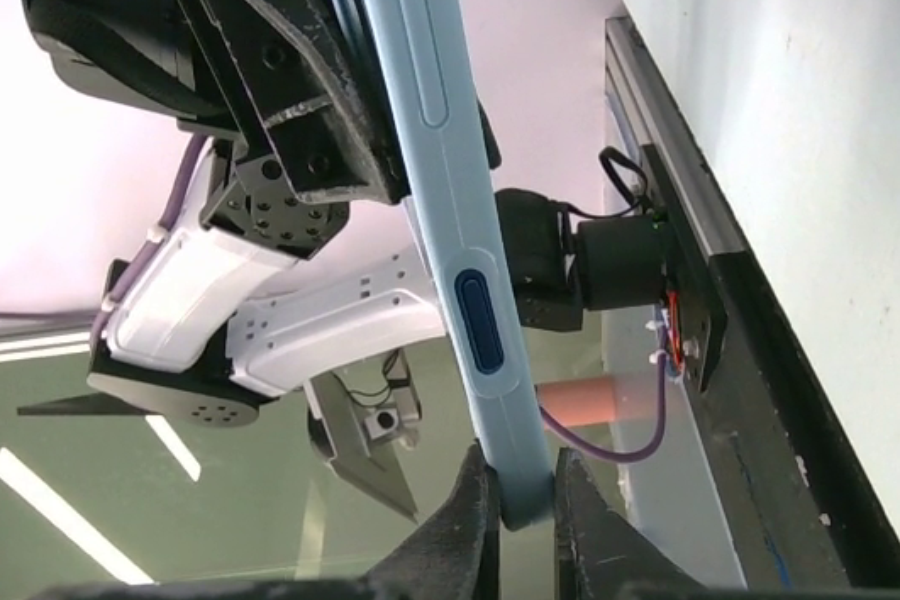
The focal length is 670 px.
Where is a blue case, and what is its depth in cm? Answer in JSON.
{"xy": [412, 5], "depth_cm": 8.9}
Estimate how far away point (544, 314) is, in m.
0.432
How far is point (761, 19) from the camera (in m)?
0.280
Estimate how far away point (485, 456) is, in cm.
12.4
